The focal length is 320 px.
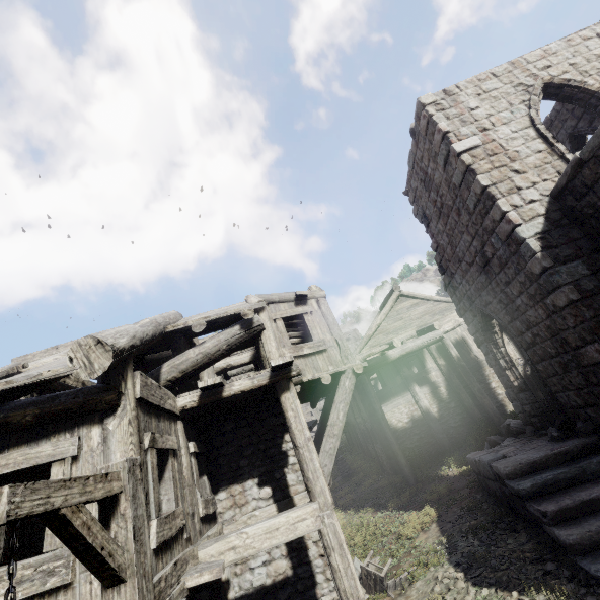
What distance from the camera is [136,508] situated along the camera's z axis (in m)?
2.98

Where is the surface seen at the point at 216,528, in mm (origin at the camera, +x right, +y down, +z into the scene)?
(-1848, 5028, 7225)

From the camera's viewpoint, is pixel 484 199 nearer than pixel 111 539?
No

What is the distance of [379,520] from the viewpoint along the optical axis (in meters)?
12.2

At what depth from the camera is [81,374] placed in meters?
4.11

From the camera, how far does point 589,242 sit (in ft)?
23.6

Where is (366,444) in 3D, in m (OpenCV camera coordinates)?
(4.13, 9.02, 20.56)

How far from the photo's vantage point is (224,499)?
805 centimetres

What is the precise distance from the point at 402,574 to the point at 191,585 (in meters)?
5.92

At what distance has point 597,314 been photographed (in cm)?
668

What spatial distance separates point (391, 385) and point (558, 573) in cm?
1140

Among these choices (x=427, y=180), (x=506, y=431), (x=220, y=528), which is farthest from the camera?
(x=506, y=431)

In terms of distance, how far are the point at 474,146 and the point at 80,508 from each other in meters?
10.5

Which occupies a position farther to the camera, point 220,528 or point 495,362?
point 495,362

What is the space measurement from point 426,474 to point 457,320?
337 inches

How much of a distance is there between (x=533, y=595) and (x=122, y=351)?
308 inches

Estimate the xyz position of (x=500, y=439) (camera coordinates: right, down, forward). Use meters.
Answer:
(7.51, 5.23, 12.44)

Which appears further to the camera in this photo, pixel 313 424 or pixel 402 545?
pixel 313 424

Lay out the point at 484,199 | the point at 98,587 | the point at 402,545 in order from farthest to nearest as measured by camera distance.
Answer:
the point at 402,545
the point at 484,199
the point at 98,587

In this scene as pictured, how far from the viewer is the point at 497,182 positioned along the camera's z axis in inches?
322

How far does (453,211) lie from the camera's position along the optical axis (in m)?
10.2

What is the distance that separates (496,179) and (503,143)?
1209 millimetres

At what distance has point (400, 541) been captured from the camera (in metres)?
9.73
